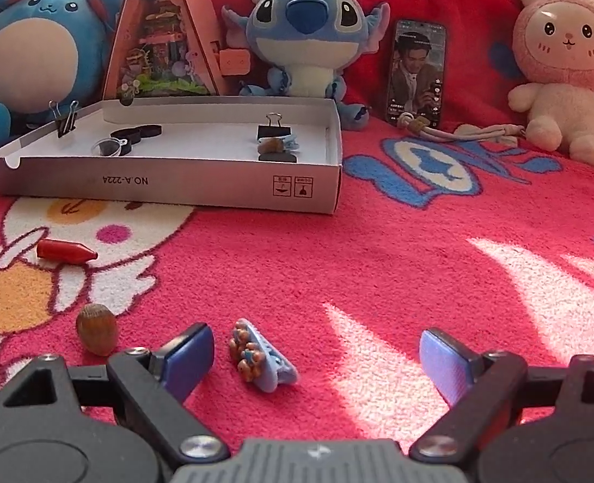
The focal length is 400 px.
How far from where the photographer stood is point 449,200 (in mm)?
306

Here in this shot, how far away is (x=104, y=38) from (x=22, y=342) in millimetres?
458

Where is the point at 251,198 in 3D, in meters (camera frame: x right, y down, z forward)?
(-0.031, -0.029, 0.276)

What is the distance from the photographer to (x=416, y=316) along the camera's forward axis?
19.2 centimetres

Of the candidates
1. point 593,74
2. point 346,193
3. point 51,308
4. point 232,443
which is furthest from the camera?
point 593,74

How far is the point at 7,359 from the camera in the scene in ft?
0.482

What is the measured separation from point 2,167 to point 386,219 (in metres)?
0.315

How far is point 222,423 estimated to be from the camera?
13.9 cm

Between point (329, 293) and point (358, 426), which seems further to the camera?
point (329, 293)

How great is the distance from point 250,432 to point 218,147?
311mm

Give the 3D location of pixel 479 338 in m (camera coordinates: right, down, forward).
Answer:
(0.086, 0.047, 0.176)

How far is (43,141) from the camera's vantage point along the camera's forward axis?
35.5 centimetres

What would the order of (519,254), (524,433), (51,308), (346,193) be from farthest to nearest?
(346,193)
(519,254)
(51,308)
(524,433)

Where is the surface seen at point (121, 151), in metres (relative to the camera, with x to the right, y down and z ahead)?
(-0.171, -0.086, 0.362)

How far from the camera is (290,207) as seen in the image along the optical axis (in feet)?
0.909

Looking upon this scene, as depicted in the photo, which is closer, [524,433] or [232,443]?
[524,433]

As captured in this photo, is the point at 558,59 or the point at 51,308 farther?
the point at 558,59

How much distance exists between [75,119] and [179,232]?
0.286 metres

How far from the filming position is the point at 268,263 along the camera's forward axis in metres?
0.229

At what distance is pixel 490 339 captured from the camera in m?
0.174

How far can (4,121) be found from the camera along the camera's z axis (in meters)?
0.380

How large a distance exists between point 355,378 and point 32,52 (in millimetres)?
521
